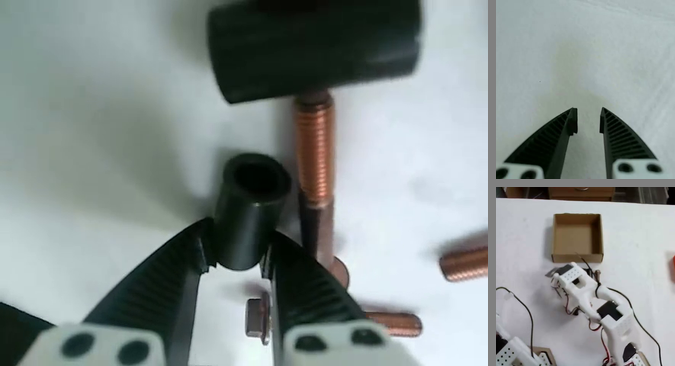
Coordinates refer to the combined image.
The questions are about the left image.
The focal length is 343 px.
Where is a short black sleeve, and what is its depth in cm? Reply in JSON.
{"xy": [249, 210], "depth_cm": 9.7}
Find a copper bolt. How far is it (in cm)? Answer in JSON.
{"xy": [314, 152], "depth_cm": 8.8}
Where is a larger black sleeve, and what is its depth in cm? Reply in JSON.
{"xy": [313, 46], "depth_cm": 6.6}
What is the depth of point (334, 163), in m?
0.094
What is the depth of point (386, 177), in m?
0.100
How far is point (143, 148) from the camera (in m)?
0.104
